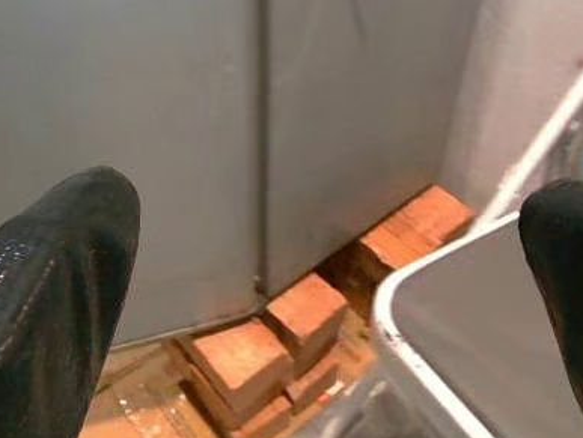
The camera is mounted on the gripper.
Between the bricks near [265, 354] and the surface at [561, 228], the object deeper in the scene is the bricks near [265, 354].
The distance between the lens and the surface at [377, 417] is 94.5 centimetres.
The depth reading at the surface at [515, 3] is 82.1 centimetres.
